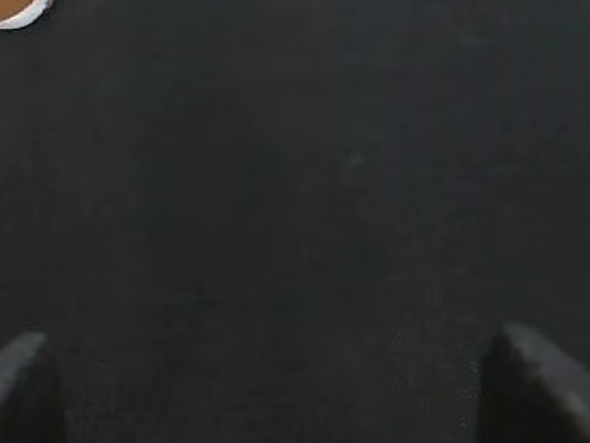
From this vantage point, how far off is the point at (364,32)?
about 0.49 m
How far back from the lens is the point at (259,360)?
about 0.37 m
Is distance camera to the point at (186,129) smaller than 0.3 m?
no
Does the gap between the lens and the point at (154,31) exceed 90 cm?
no
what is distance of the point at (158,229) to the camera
about 0.41 m
